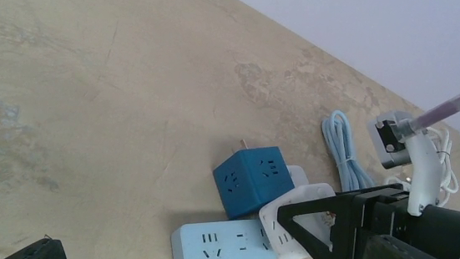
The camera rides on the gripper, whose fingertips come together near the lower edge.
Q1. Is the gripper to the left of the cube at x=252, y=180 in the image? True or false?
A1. True

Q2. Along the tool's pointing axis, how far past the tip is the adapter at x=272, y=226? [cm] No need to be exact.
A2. 17

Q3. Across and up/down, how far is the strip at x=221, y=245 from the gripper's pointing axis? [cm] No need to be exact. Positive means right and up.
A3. [1, -15]

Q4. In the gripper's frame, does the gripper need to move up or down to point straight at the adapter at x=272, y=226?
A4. down

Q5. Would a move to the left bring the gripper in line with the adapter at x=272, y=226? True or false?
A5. False

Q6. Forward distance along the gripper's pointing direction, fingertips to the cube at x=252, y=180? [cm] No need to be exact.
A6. 20

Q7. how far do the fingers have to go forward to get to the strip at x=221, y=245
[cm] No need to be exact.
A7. 16

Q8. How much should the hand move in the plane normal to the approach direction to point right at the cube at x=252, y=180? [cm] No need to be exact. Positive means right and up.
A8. [4, -10]

